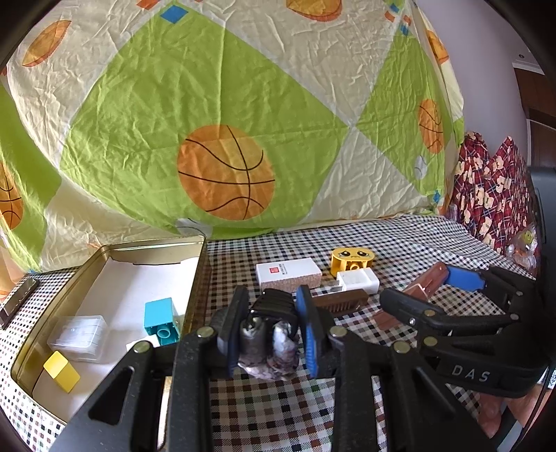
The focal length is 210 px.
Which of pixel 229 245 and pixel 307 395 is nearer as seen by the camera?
pixel 307 395

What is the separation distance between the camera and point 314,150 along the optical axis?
0.347 metres

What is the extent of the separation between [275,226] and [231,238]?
0.086 m

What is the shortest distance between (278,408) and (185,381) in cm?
12.3

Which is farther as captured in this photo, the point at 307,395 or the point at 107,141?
the point at 107,141

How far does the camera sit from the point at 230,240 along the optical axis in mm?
401

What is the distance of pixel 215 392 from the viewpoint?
0.454 ft

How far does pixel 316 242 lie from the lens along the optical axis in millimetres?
382

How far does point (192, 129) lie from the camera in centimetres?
27.3

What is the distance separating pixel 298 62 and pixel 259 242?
34.0 cm

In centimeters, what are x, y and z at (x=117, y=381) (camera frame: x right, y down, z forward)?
(-5.3, 4.9, 4.5)

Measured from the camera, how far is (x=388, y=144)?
38.8 cm

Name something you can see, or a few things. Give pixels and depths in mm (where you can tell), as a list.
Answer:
- clear plastic case [79, 333]
- teal block [161, 318]: 171 mm
- yellow block [62, 371]
- gold tin [198, 279]: 217 mm

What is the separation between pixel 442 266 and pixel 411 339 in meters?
0.087

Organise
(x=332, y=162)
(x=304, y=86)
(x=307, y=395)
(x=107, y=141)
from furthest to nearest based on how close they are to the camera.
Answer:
1. (x=332, y=162)
2. (x=304, y=86)
3. (x=107, y=141)
4. (x=307, y=395)

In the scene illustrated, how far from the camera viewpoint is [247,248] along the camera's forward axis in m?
0.369

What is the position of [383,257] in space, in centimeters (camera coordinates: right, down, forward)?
(19.1, 3.4, 32.8)

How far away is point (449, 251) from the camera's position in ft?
1.074
